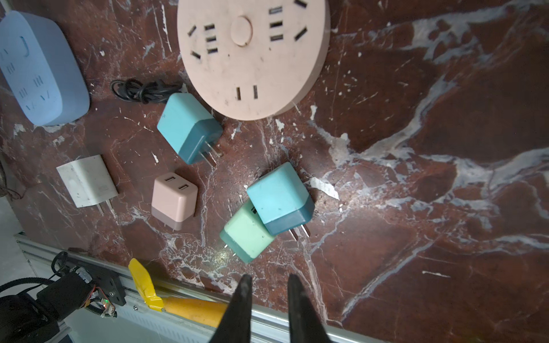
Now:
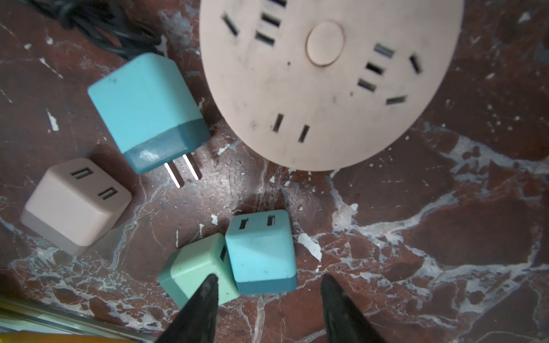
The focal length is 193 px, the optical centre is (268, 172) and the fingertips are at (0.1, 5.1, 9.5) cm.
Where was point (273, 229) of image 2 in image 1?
[272, 173]
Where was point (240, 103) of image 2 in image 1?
[215, 93]
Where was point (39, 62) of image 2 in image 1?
[144, 128]
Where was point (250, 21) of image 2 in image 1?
[202, 46]
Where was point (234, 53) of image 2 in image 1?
[202, 68]
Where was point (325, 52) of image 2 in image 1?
[243, 36]
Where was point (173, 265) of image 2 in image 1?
[226, 224]
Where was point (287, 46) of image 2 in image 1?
[224, 46]
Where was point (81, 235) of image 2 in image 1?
[176, 215]
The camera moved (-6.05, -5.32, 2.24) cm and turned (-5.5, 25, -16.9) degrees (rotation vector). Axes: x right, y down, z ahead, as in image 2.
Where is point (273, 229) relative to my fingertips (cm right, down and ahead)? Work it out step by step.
Match in image 1: (272, 173)
Lens distortion: small
Corrected for the turn = (272, 173) rotated by (5.5, -25, 16.9) degrees = (186, 142)
Parallax in x = 186 − 273 = -87 px
Pixels from centre = 186 − 268 = -82 px
Depth = (focal length × move right − pixels from centre × move ahead) / parallax = (193 × (-6.05) − (-82) × 2.24) / (-87) = (-1167.65 − (-183.68)) / (-87) = -983.97 / (-87) = 11.3 cm
Right of the camera ≈ 0.3 cm
Down from the camera ≈ 3.1 cm
From the fingertips = (right, down, depth) − fingertips = (0.3, 3.1, 11.3) − (0.1, 5.1, 9.5) = (0.2, -2.0, 1.8) cm
Would the fingertips close on that exact spot? no
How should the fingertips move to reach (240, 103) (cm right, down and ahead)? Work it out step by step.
Match in image 1: (215, 93)
Lens distortion: small
Corrected for the turn = (215, 93) rotated by (5.5, -25, 16.9) degrees = (139, 18)
Parallax in x = 139 − 240 = -101 px
Pixels from centre = 139 − 268 = -129 px
Depth = (focal length × move right − pixels from centre × move ahead) / parallax = (193 × (-6.05) − (-129) × 2.24) / (-101) = (-1167.65 − (-288.96)) / (-101) = -878.69 / (-101) = 8.7 cm
Right of the camera ≈ -1.2 cm
Down from the camera ≈ -2.9 cm
From the fingertips = (right, down, depth) − fingertips = (-1.2, -2.9, 8.7) − (0.1, 5.1, 9.5) = (-1.3, -8.0, -0.8) cm
Would the fingertips close on that exact spot? no
